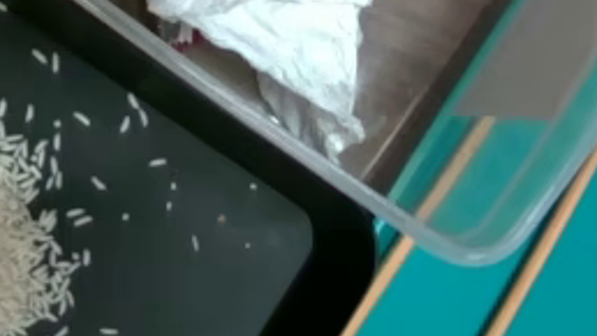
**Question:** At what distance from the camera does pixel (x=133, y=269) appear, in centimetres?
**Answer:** Roughly 28.4 centimetres

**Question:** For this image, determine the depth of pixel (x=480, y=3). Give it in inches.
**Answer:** Roughly 12.6 inches

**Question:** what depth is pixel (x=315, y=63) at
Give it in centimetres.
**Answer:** Roughly 23.6 centimetres

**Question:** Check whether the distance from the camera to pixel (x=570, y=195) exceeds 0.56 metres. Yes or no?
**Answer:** No

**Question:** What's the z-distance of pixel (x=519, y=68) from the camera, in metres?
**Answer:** Roughly 0.272 metres

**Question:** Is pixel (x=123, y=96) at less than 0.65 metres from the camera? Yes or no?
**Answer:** Yes

